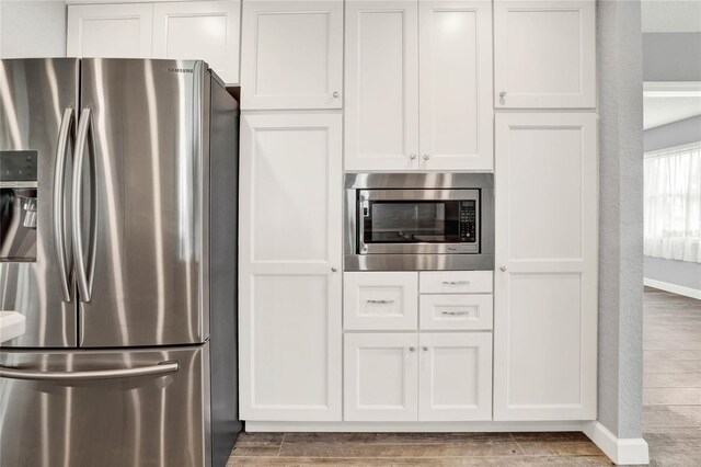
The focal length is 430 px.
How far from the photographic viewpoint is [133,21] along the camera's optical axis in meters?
2.28

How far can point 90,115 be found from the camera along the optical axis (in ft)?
5.66

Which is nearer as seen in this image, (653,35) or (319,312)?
(319,312)

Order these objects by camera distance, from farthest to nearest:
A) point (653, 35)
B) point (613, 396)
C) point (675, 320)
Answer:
point (675, 320)
point (653, 35)
point (613, 396)

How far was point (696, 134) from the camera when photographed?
6.33m

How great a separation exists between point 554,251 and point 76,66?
2.34 metres

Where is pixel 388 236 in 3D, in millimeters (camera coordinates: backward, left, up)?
(-2254, -198, -14)

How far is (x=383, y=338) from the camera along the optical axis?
2223 mm

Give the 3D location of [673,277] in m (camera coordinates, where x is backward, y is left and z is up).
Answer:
(-6.81, -5.10, -0.70)

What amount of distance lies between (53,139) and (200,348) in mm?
1031

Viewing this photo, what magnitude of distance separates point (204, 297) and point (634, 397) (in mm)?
2057

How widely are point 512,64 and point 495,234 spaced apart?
88cm

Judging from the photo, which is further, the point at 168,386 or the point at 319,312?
the point at 319,312

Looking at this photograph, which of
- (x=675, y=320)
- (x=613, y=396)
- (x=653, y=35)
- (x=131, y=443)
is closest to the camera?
(x=131, y=443)

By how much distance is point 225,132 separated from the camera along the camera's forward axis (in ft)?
6.68

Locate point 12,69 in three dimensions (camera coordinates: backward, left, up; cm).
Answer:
(-174, 136, 66)

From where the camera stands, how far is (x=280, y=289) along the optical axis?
223 cm

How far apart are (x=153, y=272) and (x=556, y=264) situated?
191cm

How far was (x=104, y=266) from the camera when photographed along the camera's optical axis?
68.6 inches

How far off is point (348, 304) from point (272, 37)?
4.70 feet

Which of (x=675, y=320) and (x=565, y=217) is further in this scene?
(x=675, y=320)

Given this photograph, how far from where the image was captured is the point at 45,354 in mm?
1743

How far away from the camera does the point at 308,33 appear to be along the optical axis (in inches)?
87.7
